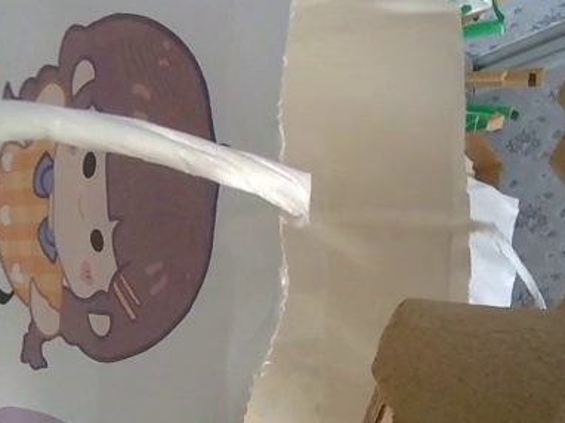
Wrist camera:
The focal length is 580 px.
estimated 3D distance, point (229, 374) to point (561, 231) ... 83.0 cm
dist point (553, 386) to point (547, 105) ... 85.7 cm
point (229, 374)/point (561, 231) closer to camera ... point (229, 374)
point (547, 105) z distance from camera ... 88.3 cm
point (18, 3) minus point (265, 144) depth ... 2.6 cm
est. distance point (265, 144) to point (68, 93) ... 4.3 cm
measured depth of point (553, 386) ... 11.3 cm
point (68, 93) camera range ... 10.8 cm
